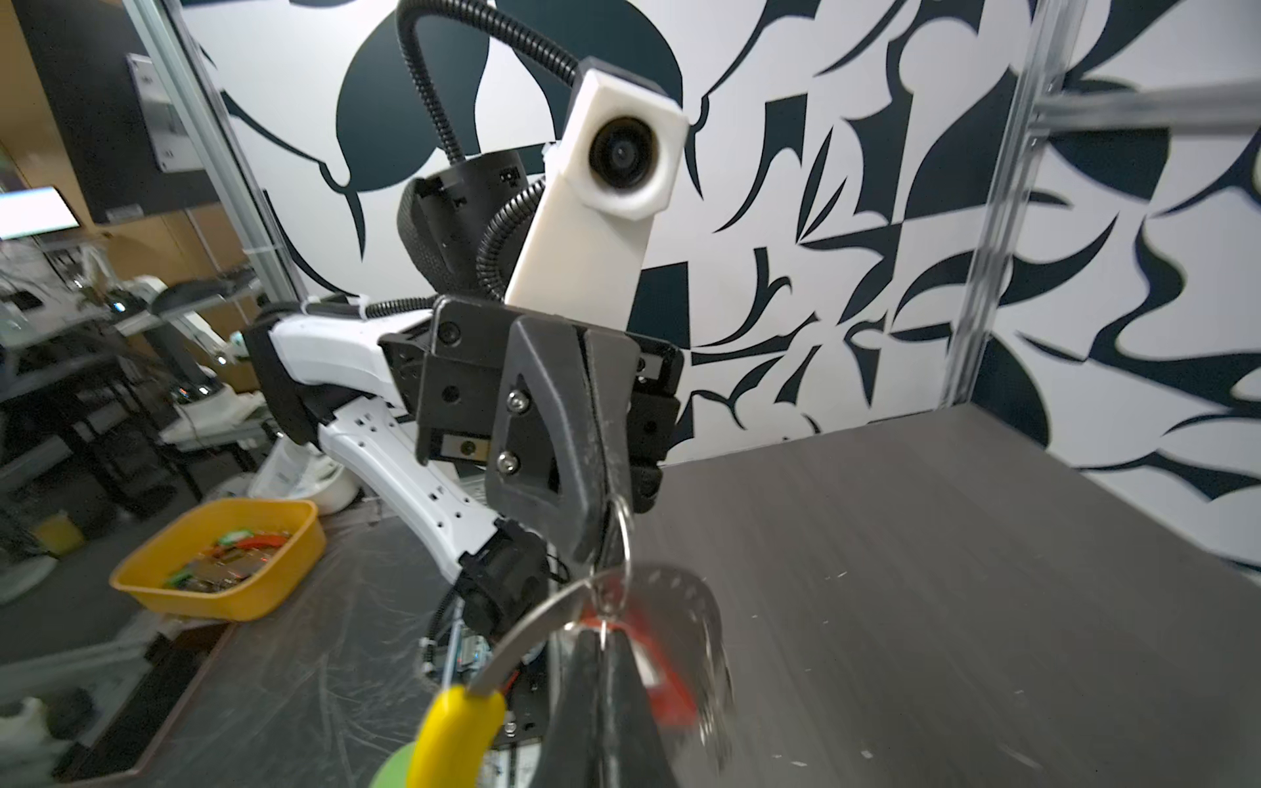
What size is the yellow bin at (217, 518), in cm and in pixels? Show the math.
Physical span ≈ 25.5 cm
Edge pixels: (130, 555), (315, 562)
Span in pixels = √((315 − 130)² + (562 − 555)²) = 185 px
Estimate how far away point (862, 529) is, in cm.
56.6
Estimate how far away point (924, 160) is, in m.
0.62
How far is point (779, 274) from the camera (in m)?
0.68
